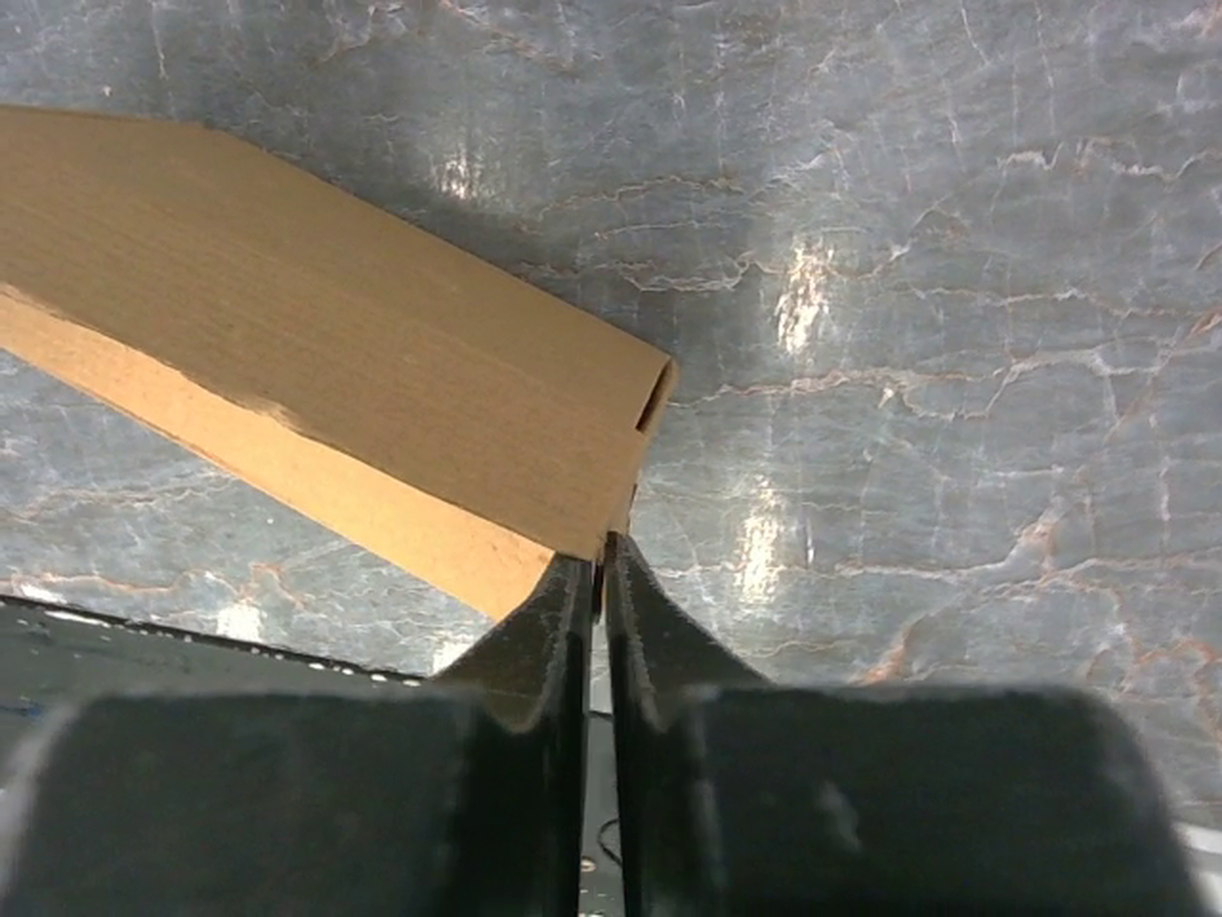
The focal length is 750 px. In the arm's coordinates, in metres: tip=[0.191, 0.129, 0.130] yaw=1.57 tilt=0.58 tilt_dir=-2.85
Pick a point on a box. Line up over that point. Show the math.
Box: at (443, 411)
Spot straight below the gripper: (661, 402)
Offset right in the picture ≈ -0.029 m
Offset up in the picture ≈ 0.028 m
Picture right, in the arm's axes = (cos(yaw), sin(yaw)) = (cos(1.57), sin(1.57)) = (0.001, 1.000)
Picture up, in the arm's axes = (-sin(yaw), cos(yaw)) = (-1.000, 0.001)
Move = offset right × picture right + offset up × picture up = -0.029 × (0.001, 1.000) + 0.028 × (-1.000, 0.001) = (-0.028, -0.029) m
New position = tip + move = (0.191, 0.129) + (-0.028, -0.029) = (0.163, 0.100) m
Distance to move = √((-0.028)² + (-0.029)²) = 0.040 m
Lined up to begin with (within 0.02 m)? 0.040 ≥ 0.02, so no
